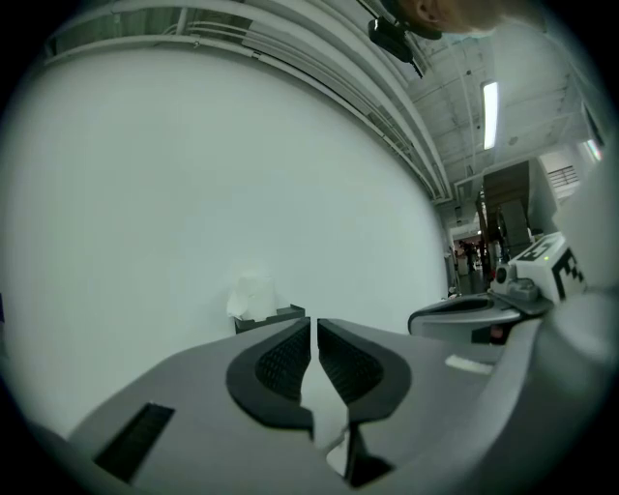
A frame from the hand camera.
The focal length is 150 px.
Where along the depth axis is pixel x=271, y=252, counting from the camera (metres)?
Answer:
0.441
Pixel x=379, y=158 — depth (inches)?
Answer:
46.1
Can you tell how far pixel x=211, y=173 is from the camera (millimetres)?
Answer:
369
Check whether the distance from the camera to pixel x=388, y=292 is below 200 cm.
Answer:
Yes.
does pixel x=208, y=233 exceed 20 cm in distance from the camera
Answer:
Yes.
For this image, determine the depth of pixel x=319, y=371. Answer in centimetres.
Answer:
44.2
